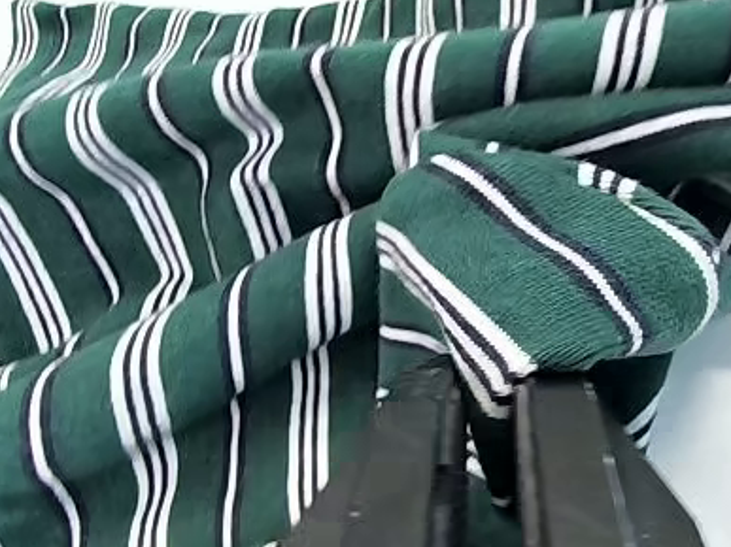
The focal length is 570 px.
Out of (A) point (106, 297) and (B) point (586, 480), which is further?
(A) point (106, 297)

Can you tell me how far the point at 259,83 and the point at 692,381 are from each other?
5.27 inches

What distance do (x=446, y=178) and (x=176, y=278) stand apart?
110mm

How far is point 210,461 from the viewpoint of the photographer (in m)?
0.132

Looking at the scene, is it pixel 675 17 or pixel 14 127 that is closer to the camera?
pixel 675 17

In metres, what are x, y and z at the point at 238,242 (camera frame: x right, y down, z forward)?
(-0.035, -0.008, 0.172)

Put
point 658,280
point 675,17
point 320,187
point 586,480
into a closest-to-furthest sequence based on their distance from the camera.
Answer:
point 586,480 → point 658,280 → point 675,17 → point 320,187

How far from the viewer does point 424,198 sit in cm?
9.9

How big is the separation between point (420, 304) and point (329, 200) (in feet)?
0.237

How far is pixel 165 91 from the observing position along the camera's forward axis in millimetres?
170

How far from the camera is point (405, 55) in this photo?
13.5 centimetres

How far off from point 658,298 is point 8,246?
0.188 meters

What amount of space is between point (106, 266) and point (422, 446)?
15.1cm

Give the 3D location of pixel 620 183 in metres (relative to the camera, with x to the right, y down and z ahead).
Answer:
(0.043, -0.015, 0.095)

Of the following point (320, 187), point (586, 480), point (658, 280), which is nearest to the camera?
point (586, 480)

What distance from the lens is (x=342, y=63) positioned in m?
0.143

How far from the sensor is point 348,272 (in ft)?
0.433

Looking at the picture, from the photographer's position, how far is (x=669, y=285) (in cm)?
8.1

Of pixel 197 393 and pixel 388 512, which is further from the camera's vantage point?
pixel 197 393

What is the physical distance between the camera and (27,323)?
19.2 cm

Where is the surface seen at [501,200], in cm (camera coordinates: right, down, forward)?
(2.2, -1.2, 9.2)

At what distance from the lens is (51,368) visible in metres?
0.147

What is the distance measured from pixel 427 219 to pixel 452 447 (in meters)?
0.042
